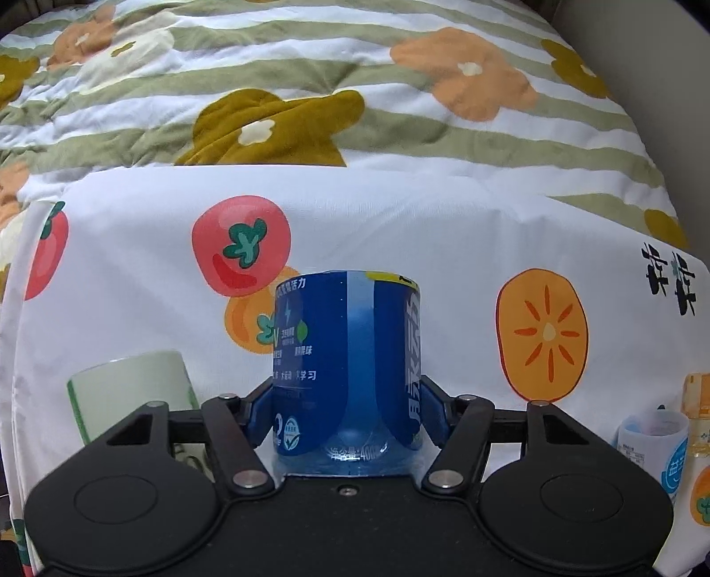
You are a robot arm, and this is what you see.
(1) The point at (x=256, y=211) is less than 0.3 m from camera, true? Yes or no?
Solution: Yes
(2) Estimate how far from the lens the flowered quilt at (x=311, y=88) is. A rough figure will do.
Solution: 0.43 m
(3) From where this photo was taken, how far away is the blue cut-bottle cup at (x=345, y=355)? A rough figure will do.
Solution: 0.11 m
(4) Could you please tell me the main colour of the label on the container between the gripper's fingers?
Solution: Dark blue
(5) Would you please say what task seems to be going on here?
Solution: The gripper seems to be grasping or placing a blue-labelled container on a fruit-patterned cloth.
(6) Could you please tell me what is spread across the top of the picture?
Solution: It is a striped quilt with a flower pattern.
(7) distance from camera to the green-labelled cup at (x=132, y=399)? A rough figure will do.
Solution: 0.10 m
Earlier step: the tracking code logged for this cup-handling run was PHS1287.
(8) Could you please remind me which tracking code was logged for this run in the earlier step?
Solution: The tracking code logged for this run was PHS1287.
